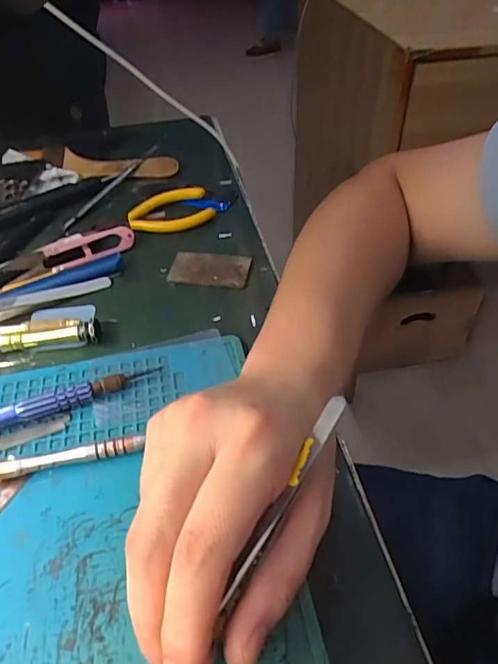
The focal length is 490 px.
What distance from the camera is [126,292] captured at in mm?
365

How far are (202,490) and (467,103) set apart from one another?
759 mm

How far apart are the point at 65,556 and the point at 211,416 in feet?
0.37

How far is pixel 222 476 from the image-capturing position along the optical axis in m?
0.17

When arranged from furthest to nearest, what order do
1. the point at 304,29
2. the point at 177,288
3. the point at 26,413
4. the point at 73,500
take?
the point at 304,29, the point at 177,288, the point at 26,413, the point at 73,500

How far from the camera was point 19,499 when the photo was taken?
0.821 ft

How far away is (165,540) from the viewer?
165 millimetres

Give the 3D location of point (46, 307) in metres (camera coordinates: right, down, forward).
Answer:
(-0.144, -0.017, 0.353)

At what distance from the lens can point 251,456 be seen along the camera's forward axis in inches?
6.72

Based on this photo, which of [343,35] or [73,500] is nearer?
[73,500]

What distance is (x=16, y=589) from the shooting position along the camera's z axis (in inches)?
8.67

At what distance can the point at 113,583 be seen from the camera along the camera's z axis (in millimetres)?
219

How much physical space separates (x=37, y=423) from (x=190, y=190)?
9.61 inches

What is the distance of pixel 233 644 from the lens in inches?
6.38

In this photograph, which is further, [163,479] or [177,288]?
[177,288]

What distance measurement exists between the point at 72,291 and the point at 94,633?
22.7 centimetres

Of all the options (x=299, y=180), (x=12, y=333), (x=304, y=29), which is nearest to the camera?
(x=12, y=333)

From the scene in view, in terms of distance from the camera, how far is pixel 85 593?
0.713 feet

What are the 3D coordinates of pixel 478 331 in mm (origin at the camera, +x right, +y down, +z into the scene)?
(578, -1, 1243)

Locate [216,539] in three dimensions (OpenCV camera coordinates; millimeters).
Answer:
(-10, 66, 157)

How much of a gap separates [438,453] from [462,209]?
100.0 centimetres

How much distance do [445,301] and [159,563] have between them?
111.5 centimetres

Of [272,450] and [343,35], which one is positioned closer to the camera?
[272,450]
